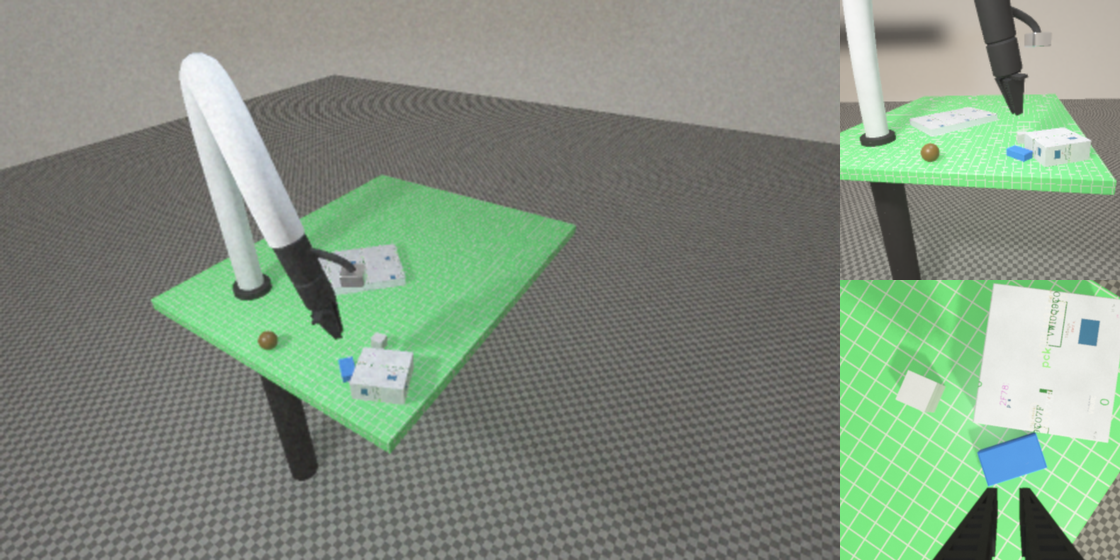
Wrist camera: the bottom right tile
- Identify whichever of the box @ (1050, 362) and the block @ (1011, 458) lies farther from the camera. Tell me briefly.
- The block, I'd say.
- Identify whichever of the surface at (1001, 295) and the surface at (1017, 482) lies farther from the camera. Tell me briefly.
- The surface at (1017, 482), I'd say.
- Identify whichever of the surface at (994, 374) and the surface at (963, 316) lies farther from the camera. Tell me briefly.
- The surface at (963, 316), I'd say.
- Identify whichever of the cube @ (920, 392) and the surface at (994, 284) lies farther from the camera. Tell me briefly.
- The cube @ (920, 392), I'd say.
